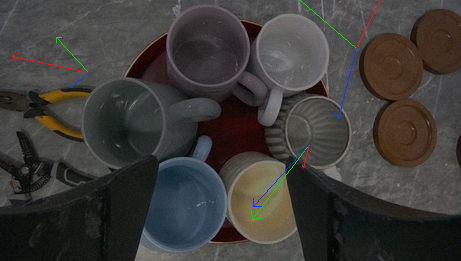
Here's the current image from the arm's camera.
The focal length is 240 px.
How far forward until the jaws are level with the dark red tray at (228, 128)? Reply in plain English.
The dark red tray at (228, 128): 5.4 inches.
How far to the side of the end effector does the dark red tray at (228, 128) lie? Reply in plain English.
From here, 0.1 inches to the right.
